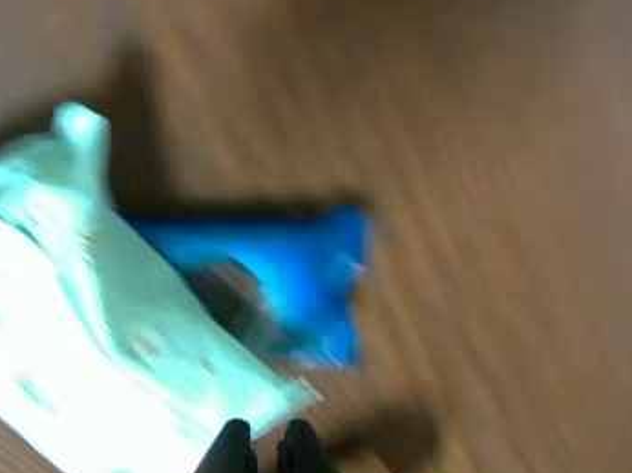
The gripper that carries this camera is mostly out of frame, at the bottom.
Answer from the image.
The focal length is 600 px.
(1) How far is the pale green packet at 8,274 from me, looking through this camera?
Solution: Roughly 15.4 cm.
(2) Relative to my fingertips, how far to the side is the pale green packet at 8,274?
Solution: Left: 6.5 cm.
